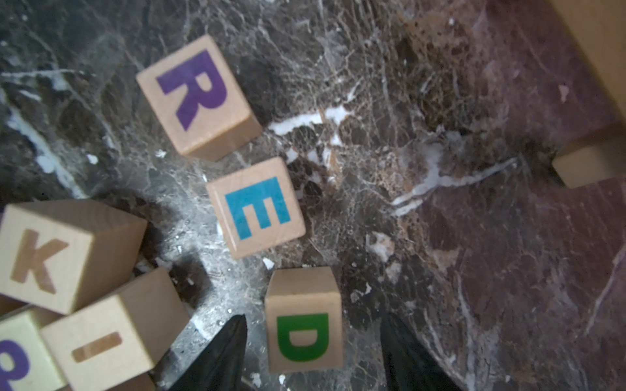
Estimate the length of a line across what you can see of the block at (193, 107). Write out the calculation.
Physical size: about 2.9 cm
Opposite edges: (162, 125), (237, 82)
Size in pixels = sqrt((237 - 162)^2 + (125 - 82)^2) = 86 px
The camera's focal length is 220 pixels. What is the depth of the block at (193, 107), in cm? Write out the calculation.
Distance from the camera = focal length * physical size / size in pixels = 220 * 2.9 / 86 = 7.4 cm
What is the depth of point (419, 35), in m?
0.108
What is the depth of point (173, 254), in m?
0.109
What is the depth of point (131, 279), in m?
0.107
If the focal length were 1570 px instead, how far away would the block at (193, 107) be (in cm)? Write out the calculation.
Distance from the camera = focal length * physical size / size in pixels = 1570 * 2.9 / 86 = 52.9 cm
